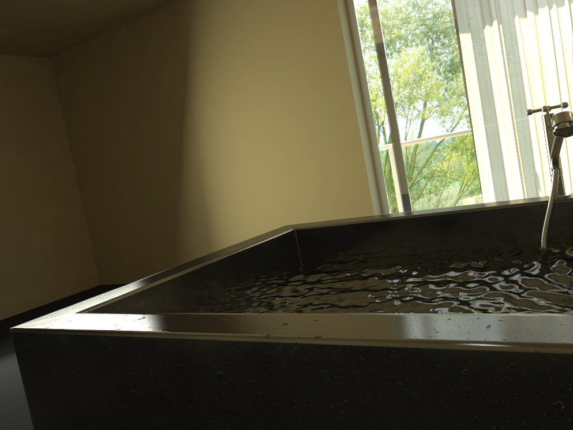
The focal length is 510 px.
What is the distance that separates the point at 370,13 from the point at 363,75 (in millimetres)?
467

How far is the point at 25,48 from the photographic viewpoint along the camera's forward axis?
17.3 feet

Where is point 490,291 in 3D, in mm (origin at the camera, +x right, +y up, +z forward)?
(421, -157, 1057)

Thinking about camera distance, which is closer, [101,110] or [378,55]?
[378,55]

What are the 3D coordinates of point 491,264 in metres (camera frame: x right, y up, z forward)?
(0.51, -0.12, 1.27)

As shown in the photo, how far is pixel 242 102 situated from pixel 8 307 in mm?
3128

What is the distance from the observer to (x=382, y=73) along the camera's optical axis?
3.97 metres

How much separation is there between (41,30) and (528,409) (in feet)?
17.7

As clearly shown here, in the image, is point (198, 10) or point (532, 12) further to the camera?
point (198, 10)

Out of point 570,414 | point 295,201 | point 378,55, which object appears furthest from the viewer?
point 295,201

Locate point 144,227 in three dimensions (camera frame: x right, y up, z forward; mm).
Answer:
(-1513, -135, 5452)

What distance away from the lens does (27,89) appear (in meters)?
5.52

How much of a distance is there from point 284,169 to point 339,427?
3804 mm

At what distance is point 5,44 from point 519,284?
5.44 meters

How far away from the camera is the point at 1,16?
4.32 meters

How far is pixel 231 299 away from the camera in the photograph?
141 cm

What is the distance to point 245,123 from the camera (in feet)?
14.8

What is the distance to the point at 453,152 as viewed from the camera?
3.80m

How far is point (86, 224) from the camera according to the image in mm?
5954

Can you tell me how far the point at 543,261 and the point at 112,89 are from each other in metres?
4.99

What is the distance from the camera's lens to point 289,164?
436 centimetres

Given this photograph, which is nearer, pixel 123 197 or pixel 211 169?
pixel 211 169

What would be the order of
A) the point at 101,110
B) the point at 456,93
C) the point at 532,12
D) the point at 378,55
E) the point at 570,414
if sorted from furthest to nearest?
the point at 101,110
the point at 378,55
the point at 456,93
the point at 532,12
the point at 570,414
